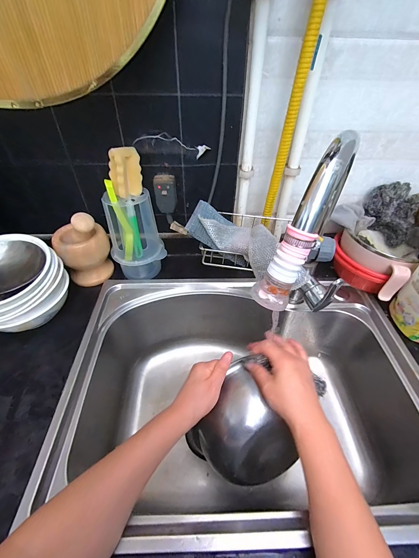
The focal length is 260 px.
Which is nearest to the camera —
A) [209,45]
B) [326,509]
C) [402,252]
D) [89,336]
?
[326,509]

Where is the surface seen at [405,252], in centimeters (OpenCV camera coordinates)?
(41.2, -5.6, 53.7)

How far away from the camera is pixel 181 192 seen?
1.785 feet

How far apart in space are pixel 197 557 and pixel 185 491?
0.208m

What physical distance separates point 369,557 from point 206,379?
0.769ft

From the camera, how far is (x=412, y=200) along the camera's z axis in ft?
1.627

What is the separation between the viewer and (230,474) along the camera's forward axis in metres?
0.373

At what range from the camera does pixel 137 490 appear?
296mm

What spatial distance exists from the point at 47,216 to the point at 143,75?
388mm

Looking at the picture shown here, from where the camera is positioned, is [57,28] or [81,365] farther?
[81,365]

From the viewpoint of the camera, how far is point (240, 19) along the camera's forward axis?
1.199 feet

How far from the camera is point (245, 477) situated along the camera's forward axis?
37.8 centimetres

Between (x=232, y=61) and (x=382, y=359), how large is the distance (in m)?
0.575

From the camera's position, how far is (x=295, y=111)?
388 millimetres

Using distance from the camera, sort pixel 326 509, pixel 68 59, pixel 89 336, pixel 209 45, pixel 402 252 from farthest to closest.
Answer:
pixel 402 252 → pixel 89 336 → pixel 209 45 → pixel 68 59 → pixel 326 509

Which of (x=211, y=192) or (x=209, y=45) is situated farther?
(x=211, y=192)

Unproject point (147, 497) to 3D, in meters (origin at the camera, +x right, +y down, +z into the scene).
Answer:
(-0.110, 0.385, 0.451)

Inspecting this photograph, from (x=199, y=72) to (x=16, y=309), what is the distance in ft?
1.566

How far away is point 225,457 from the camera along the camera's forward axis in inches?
14.75

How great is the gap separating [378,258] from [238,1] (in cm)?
47.4

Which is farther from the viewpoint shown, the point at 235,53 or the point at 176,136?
the point at 176,136

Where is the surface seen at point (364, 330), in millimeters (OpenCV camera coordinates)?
(301, 99, 496)

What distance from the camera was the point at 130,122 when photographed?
0.451 m
